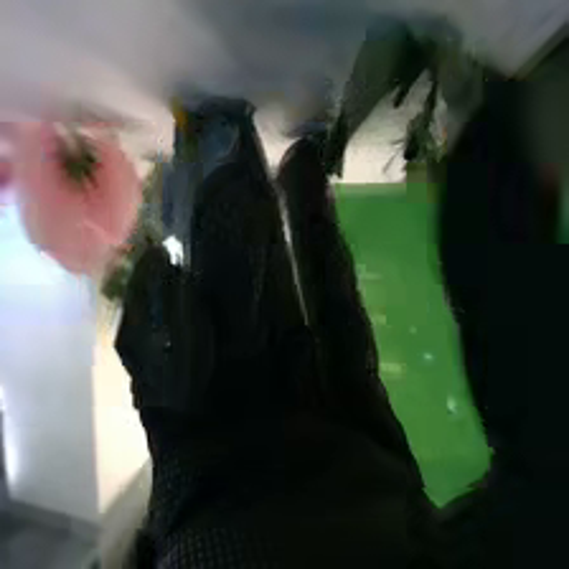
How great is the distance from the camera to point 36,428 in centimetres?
268.3

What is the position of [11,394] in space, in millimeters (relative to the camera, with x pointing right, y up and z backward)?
(-2592, -595, -2679)

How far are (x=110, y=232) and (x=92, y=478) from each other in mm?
3284

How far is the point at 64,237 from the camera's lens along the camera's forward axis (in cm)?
11.9

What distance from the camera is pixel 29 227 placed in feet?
0.378

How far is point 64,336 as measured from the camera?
257.8 centimetres

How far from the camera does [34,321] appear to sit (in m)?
2.588

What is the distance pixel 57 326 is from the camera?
2.576 meters

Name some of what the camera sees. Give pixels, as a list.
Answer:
- dark sprig (379, 82)

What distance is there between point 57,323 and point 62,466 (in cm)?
78.3

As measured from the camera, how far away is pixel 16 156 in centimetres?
11.5

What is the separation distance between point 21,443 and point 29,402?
0.857 feet

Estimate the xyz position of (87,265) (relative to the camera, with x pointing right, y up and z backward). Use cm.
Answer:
(-8.7, 0.4, -12.4)

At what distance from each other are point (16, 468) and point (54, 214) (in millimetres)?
3781

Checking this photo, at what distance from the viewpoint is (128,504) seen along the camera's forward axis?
3101 mm
